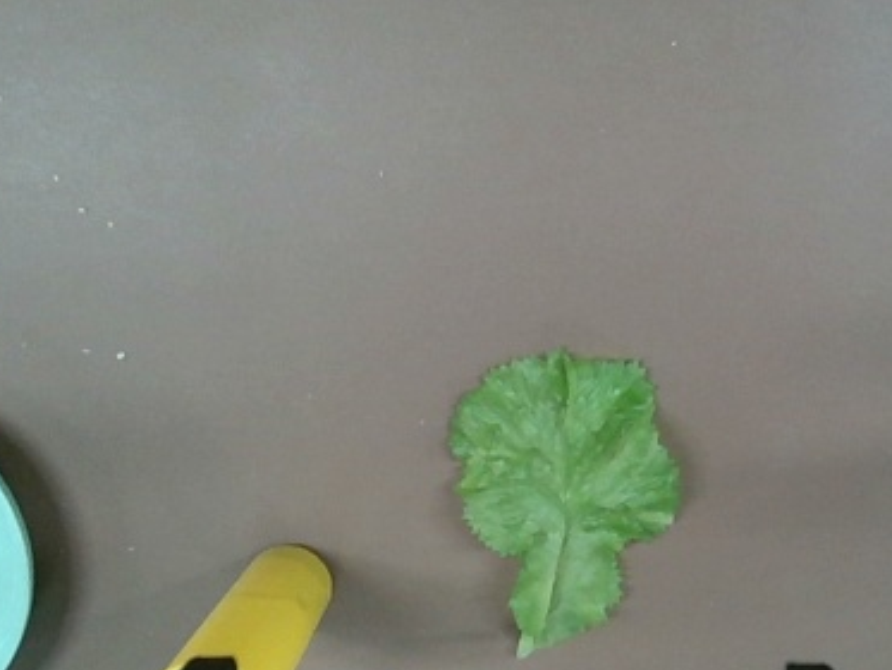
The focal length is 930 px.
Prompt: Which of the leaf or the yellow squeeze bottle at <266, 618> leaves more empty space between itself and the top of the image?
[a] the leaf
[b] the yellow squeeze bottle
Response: b

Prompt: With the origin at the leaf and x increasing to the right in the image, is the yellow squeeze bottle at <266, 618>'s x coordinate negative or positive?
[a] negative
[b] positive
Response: a

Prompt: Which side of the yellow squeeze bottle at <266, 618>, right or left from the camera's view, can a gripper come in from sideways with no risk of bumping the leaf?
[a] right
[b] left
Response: b

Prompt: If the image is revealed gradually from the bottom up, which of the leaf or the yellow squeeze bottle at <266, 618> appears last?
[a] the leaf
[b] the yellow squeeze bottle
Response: a

